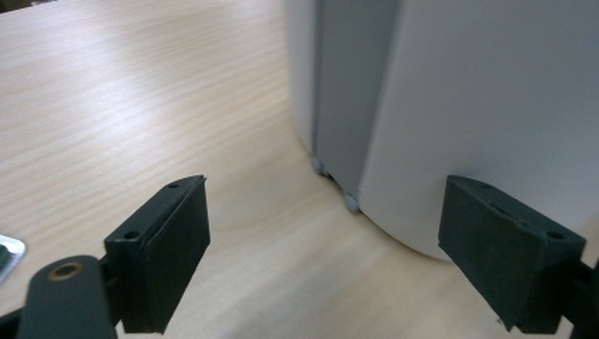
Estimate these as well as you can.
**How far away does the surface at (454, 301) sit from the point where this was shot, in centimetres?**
13.7 cm

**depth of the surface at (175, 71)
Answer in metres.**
0.244 m

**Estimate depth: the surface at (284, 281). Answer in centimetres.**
14.2 cm

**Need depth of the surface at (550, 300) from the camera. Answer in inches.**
2.5 in

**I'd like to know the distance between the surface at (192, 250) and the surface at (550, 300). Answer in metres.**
0.088 m

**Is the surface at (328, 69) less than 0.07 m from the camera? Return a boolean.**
false

